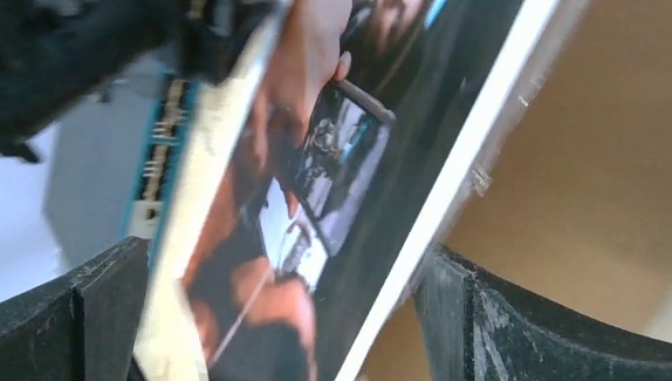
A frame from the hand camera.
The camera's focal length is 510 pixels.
Out of the spot at pixel <546, 83> and the spot at pixel <139, 264>, the one further from the camera is the spot at pixel <546, 83>.
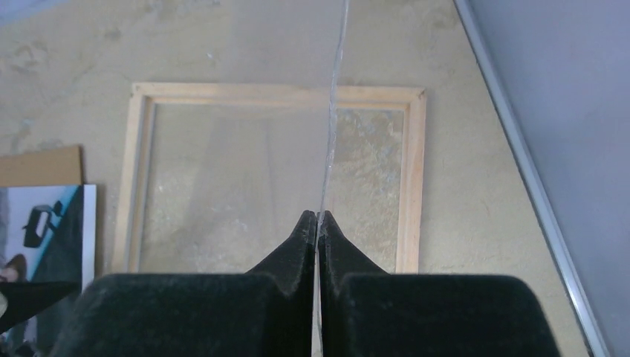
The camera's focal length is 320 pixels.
Out of the spot at pixel <585, 147> and the spot at pixel <59, 322>, the one further from the camera is the spot at pixel <59, 322>.
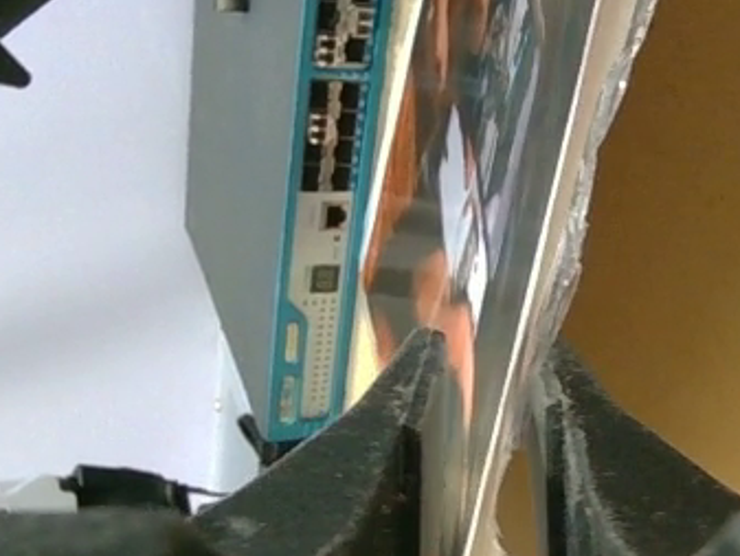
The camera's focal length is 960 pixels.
Out of the spot at pixel <66, 225> and the spot at pixel <670, 247>, the one further from the camera is the spot at pixel <66, 225>.
